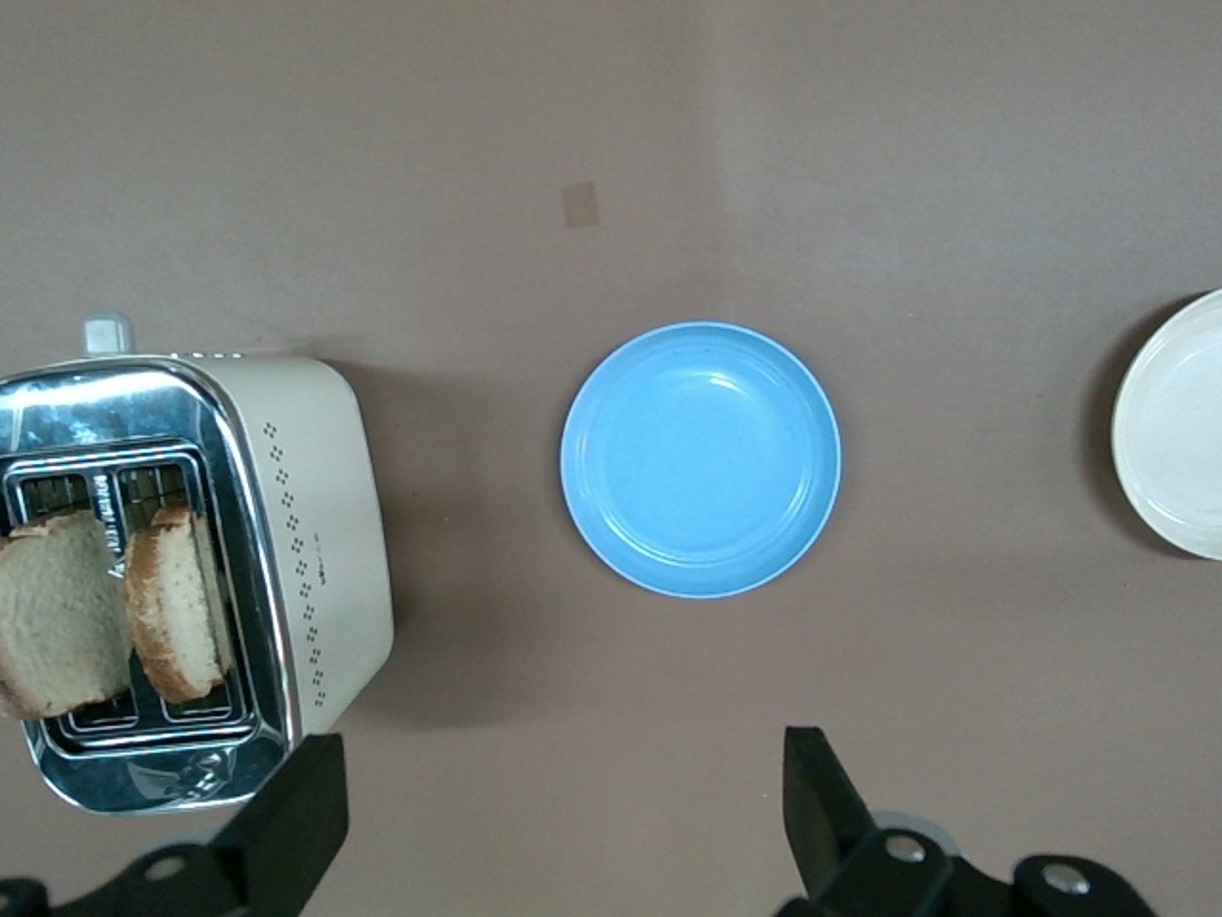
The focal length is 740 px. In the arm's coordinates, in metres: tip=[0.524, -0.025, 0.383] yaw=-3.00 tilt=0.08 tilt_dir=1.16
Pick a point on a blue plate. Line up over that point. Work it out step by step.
Blue plate: at (701, 438)
Going straight down, the gripper lands at: (626, 468)
Gap right in the picture ≈ 0.055 m
Gap up in the picture ≈ 0.022 m
Picture right, in the arm's axes = (cos(yaw), sin(yaw)) = (cos(-3.00), sin(-3.00)) = (-0.990, -0.141)
Picture up, in the arm's axes = (-sin(yaw), cos(yaw)) = (0.141, -0.990)
Move = gap right · picture right + gap up · picture up = 0.055 · (-0.990, -0.141) + 0.022 · (0.141, -0.990) = (-0.051, -0.030) m
New position = tip + move = (0.524, -0.025) + (-0.051, -0.030) = (0.473, -0.055) m
Distance to move = √((-0.051)² + (-0.030)²) = 0.059 m
Lined up to begin with (within 0.02 m)? 0.059 ≥ 0.02, so no
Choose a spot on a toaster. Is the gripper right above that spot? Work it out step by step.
Toaster: at (249, 440)
Going straight down, the gripper lands at: (626, 468)
Gap right in the picture ≈ -0.191 m
Gap up in the picture ≈ 0.043 m
Picture right, in the arm's axes = (cos(yaw), sin(yaw)) = (cos(-3.00), sin(-3.00)) = (-0.990, -0.141)
Picture up, in the arm's axes = (-sin(yaw), cos(yaw)) = (0.141, -0.990)
Move = gap right · picture right + gap up · picture up = -0.191 · (-0.990, -0.141) + 0.043 · (0.141, -0.990) = (0.195, -0.016) m
New position = tip + move = (0.524, -0.025) + (0.195, -0.016) = (0.719, -0.041) m
Distance to move = √(0.195² + (-0.016)²) = 0.196 m
Lined up (within 0.02 m)? 0.196 ≥ 0.02, so no
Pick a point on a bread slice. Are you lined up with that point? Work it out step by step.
Bread slice: at (65, 644)
Going straight down, the gripper lands at: (626, 468)
Gap right in the picture ≈ -0.284 m
Gap up in the picture ≈ -0.058 m
Picture right, in the arm's axes = (cos(yaw), sin(yaw)) = (cos(-3.00), sin(-3.00)) = (-0.990, -0.141)
Picture up, in the arm's axes = (-sin(yaw), cos(yaw)) = (0.141, -0.990)
Move = gap right · picture right + gap up · picture up = -0.284 · (-0.990, -0.141) + (-0.058) · (0.141, -0.990) = (0.273, 0.097) m
New position = tip + move = (0.524, -0.025) + (0.273, 0.097) = (0.797, 0.072) m
Distance to move = √(0.273² + 0.097²) = 0.290 m
Lined up (within 0.02 m)? 0.290 ≥ 0.02, so no
